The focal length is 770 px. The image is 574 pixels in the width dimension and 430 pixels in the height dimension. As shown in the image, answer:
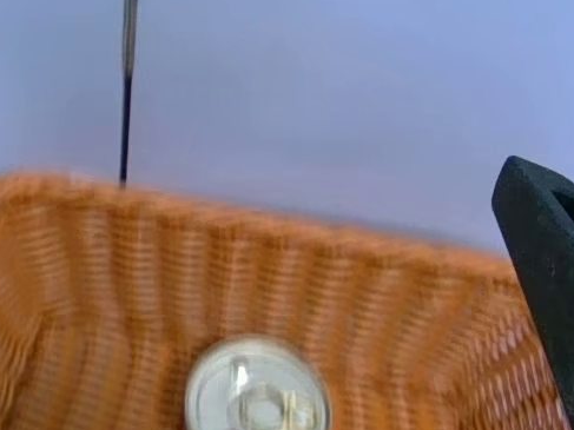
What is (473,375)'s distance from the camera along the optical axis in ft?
1.322

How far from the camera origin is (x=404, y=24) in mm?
299

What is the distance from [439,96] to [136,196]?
143 millimetres

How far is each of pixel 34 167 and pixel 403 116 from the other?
0.174 meters

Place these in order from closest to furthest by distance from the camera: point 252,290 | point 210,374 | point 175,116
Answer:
1. point 175,116
2. point 210,374
3. point 252,290

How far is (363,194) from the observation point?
0.376 meters

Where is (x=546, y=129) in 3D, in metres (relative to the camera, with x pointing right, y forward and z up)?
(0.104, 0.342, 0.036)

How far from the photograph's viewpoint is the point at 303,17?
29.6 cm

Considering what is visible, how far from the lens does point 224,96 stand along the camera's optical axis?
1.076 ft

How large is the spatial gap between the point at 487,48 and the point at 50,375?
0.252 meters

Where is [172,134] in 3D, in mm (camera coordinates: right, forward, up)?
(-53, 346, 37)

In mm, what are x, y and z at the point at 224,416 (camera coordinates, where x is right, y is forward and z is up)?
(-29, 350, -92)

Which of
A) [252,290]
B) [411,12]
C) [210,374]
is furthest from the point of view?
[252,290]

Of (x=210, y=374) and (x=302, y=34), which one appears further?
(x=210, y=374)

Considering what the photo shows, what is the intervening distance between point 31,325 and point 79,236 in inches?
2.27

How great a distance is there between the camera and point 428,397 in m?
0.413

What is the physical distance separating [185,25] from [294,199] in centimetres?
11.4

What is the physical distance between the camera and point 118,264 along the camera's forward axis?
378 mm

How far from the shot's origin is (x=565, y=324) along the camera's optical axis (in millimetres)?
106

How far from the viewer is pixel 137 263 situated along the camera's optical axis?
14.88 inches

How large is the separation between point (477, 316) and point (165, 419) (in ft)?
0.521

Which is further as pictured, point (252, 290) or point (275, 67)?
point (252, 290)

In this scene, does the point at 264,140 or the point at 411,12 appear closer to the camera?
the point at 411,12
